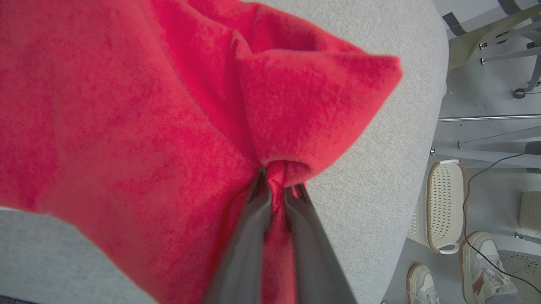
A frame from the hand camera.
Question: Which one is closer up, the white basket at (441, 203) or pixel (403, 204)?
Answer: Pixel (403, 204) is in front.

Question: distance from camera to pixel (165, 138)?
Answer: 10 cm or so.

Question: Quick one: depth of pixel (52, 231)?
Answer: Maybe 12 cm.

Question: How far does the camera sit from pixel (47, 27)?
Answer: Looks like 9 cm.

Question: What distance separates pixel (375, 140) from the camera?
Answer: I'd estimate 22 cm.

